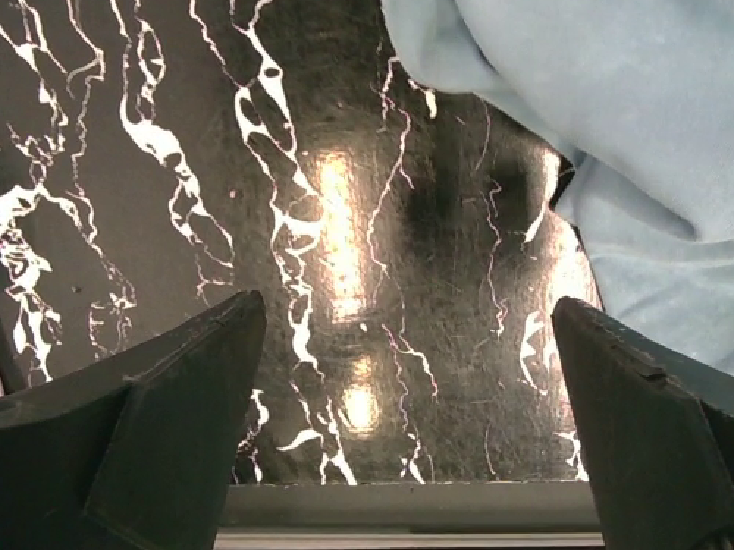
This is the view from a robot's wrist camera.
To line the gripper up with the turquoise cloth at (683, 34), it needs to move 0.08 m right.
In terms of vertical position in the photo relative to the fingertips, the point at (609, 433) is further down.
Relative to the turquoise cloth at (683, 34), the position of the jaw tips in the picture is lower.
